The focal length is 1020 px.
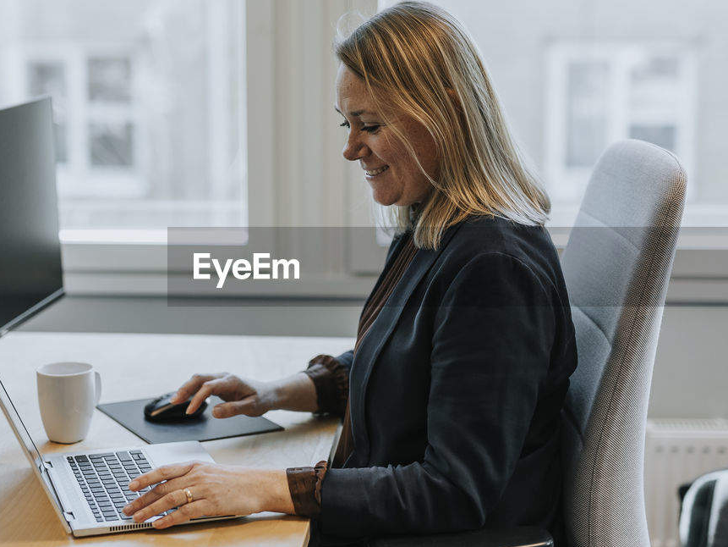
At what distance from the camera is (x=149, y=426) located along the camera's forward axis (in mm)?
1377

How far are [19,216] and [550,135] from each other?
1126 millimetres

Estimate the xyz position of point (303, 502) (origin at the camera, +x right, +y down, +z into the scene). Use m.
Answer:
(-0.06, 0.25, 1.09)

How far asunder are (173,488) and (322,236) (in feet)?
3.48

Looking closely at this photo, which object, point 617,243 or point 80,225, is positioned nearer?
point 617,243

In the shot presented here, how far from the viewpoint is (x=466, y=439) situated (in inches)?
42.0

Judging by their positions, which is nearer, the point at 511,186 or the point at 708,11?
the point at 511,186

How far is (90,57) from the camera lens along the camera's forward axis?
7.10ft

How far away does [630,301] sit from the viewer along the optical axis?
3.65 feet

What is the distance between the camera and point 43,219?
1.65 meters

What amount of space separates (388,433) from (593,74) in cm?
120

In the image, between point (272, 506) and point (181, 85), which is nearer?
point (272, 506)

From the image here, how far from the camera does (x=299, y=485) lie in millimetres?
1099

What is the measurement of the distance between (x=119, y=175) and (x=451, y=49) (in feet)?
3.90

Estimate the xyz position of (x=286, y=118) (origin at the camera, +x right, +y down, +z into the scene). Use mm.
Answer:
(-158, -314, 2052)

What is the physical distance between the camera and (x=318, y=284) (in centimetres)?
209

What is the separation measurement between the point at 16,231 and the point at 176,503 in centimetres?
65

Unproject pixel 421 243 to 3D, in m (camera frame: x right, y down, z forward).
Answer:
(0.07, -0.04, 1.23)

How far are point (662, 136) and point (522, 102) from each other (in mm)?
301

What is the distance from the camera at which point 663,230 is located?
110 cm

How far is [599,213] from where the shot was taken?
4.27 feet
